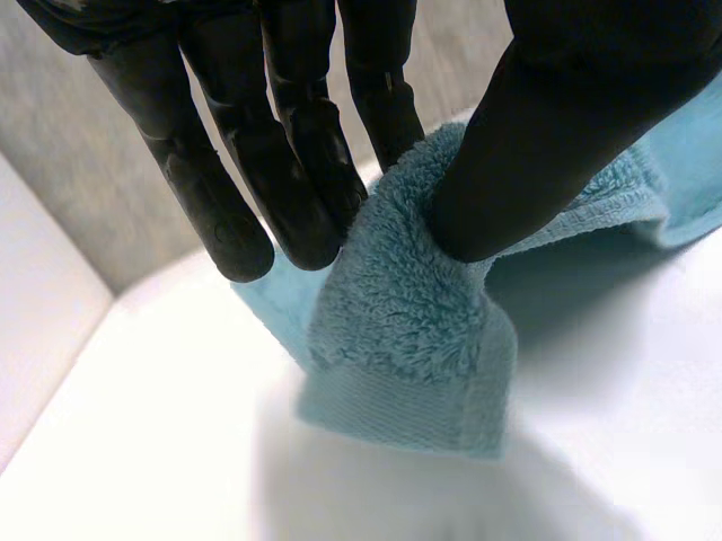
Prompt: Looking at this photo, is pixel <61, 322> or pixel <188, 407> farther from where the picture was taken?
Response: Pixel <61, 322>

Prompt: Please report the distance between the lens and pixel <642, 511>. Give it in centimetres.
Response: 11.5 cm

Prompt: Camera distance of pixel <282, 432>? Give it in centimetres.
Response: 20.9 cm

